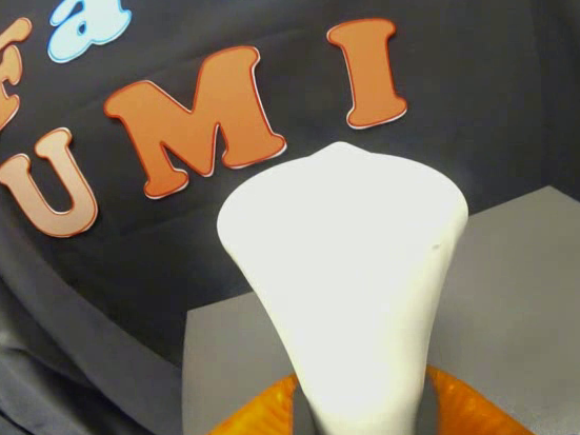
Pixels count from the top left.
point-to-point distance the surface at <202, 15>–the surface at <239, 46>	141 mm
3D dist the surface at <453, 92> to the surface at <362, 130>	315 mm
the surface at <232, 109> → the surface at <364, 74> length	357 mm
the surface at <364, 74> range from camera	801 mm
camera-to-surface at <232, 109> distance	757 mm
lens-to-surface at <239, 46> distance	699 mm
the surface at <453, 92> depth from viewpoint	851 mm
